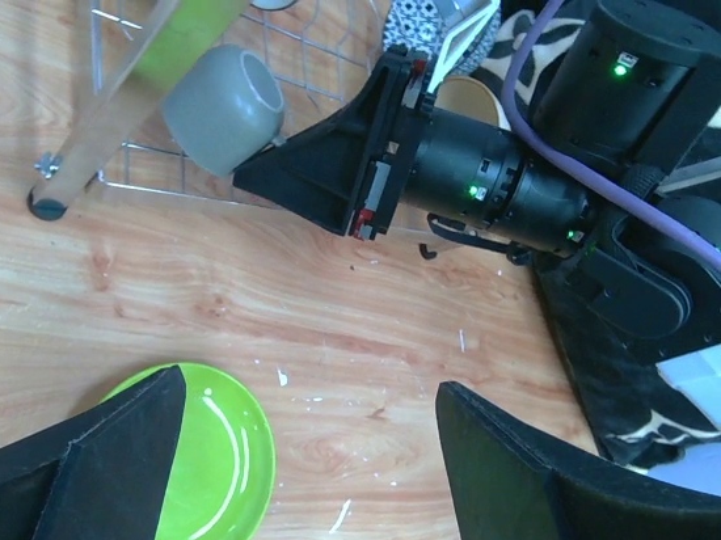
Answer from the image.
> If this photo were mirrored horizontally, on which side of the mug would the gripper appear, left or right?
left
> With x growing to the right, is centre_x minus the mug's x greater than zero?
yes
